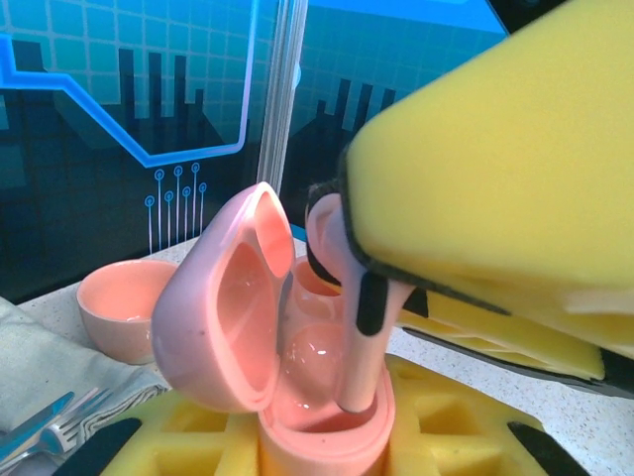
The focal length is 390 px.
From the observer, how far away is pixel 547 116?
0.03 meters

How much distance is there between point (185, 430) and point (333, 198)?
4.7 cm

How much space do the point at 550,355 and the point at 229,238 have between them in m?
0.06

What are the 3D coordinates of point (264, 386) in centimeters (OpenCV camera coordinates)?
(-0.8, 2.4, 6.1)

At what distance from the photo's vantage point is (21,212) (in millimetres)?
433

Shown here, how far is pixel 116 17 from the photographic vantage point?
17.67 inches

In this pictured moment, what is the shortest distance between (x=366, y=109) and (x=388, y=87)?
0.05 metres

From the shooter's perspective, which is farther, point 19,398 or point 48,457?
point 19,398

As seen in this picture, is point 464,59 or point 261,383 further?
point 464,59

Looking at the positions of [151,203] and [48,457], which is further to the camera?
[151,203]

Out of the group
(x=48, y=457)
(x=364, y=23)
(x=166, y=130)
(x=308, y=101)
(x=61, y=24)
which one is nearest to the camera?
(x=48, y=457)

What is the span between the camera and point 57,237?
1.575ft

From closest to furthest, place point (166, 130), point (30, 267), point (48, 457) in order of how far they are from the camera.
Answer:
point (48, 457) < point (30, 267) < point (166, 130)

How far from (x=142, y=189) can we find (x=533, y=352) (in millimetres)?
585

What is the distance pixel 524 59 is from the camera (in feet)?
0.12

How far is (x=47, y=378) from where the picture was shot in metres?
0.35

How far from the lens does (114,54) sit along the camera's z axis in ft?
1.51

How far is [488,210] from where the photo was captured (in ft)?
0.12

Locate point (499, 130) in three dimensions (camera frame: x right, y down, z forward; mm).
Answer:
(17, -10, 36)

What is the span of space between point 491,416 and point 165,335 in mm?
53

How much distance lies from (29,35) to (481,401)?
50.6cm

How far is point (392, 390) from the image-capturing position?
0.233ft

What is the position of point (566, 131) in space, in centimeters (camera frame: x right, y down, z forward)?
(2.2, -0.9, 3.3)
